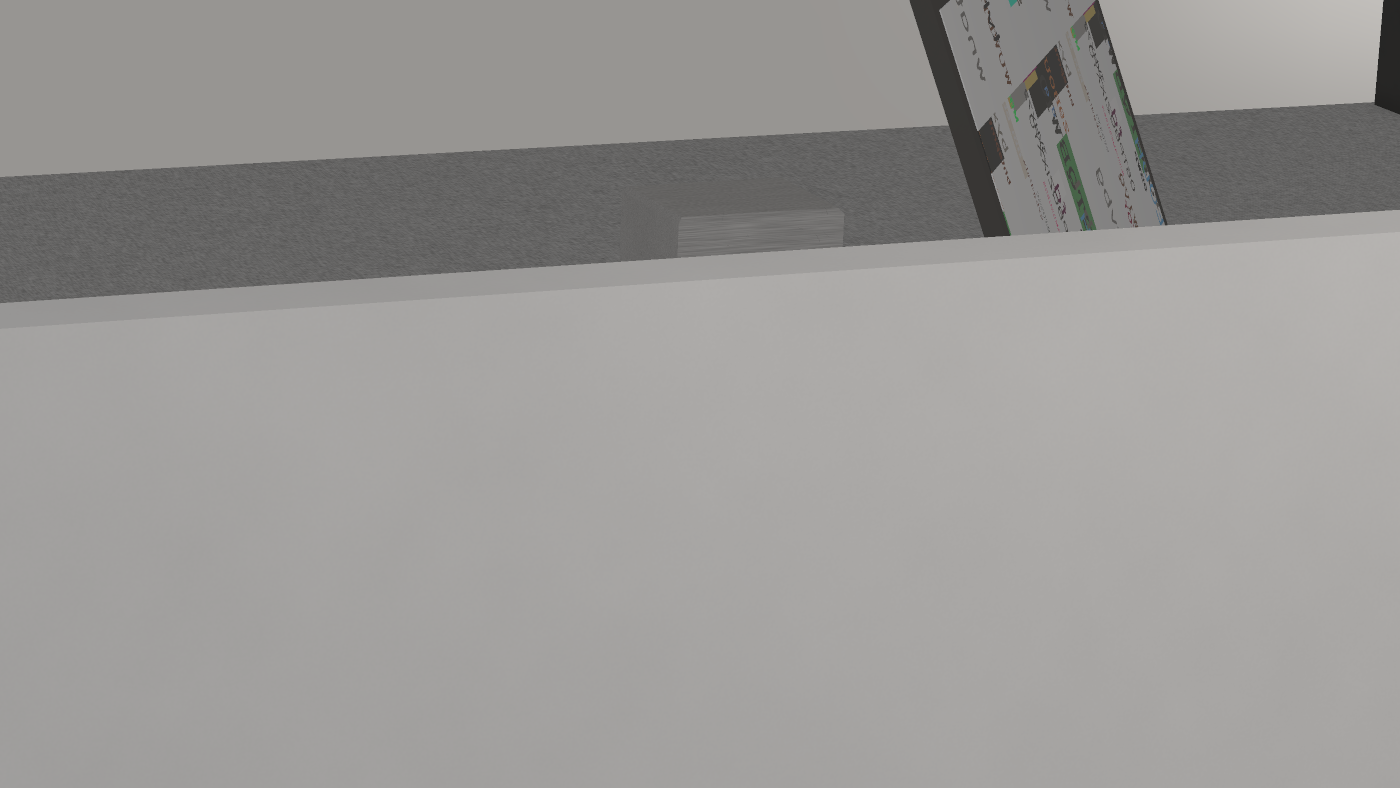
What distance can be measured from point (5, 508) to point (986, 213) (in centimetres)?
79.4

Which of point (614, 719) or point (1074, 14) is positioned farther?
point (1074, 14)

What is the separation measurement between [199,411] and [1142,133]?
5.904m

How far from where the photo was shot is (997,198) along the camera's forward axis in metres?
1.615

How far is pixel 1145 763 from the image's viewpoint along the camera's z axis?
0.999m

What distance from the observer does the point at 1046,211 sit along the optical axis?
5.539 ft

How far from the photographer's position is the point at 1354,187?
6388mm

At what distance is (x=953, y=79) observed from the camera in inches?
62.97

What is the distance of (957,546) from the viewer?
961 mm

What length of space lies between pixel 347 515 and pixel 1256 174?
564.3cm

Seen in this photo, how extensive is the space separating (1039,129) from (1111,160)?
129mm

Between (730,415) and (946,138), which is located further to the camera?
(946,138)

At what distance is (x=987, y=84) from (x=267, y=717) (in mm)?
797

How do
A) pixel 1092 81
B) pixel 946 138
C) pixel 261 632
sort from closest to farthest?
pixel 261 632
pixel 1092 81
pixel 946 138

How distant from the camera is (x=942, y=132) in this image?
665.3 centimetres

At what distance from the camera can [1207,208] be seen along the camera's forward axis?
6210 millimetres

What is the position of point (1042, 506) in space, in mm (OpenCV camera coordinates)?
(80, 26, 968)

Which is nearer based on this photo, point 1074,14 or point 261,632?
point 261,632

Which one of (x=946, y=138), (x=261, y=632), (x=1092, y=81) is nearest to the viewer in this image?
(x=261, y=632)

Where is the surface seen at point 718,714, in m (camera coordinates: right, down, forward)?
(0.004, 0.073, 0.948)

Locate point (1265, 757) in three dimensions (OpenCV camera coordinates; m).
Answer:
(0.139, 0.089, 1.013)

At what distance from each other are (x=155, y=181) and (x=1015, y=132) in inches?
178.49

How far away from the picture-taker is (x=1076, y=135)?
1.781 meters
